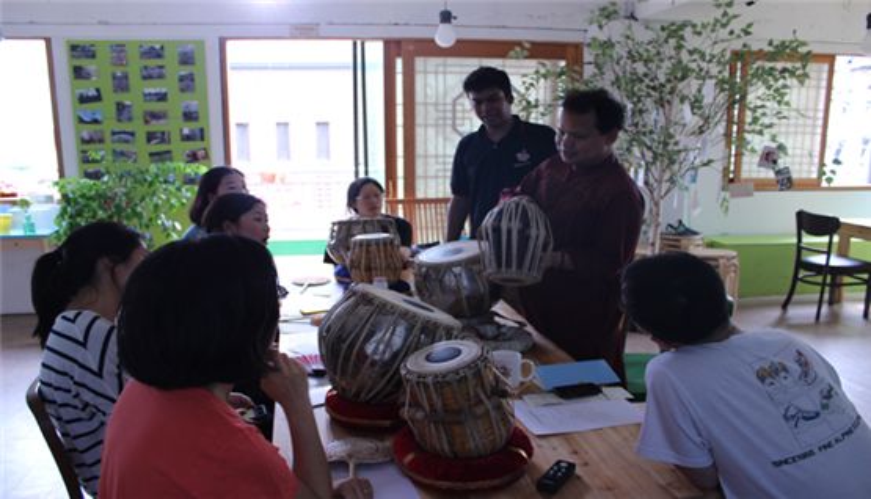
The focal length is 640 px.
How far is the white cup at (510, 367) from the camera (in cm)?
158.7
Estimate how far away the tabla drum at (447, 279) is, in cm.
194.6
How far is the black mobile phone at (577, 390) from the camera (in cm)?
154.7
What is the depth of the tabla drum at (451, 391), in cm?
119.1
